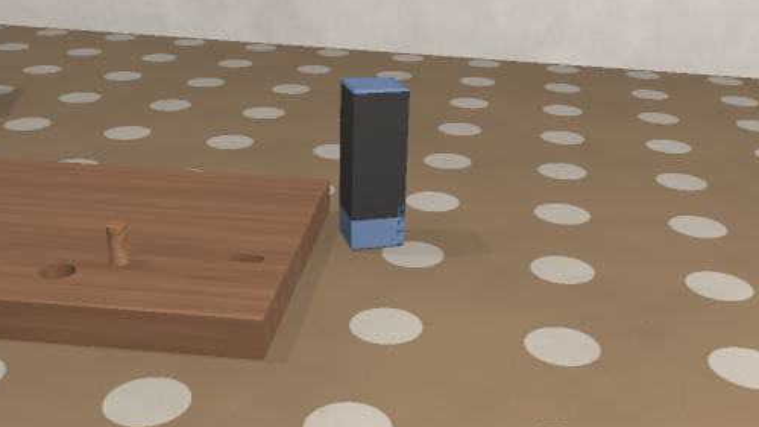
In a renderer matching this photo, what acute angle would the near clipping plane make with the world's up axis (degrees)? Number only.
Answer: 22
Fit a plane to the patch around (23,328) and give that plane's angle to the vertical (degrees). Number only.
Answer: 0
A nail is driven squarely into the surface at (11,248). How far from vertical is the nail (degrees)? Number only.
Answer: 0
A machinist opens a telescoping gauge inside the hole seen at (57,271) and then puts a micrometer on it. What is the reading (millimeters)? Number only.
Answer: 10
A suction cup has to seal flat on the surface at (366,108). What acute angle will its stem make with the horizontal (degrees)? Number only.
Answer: 0
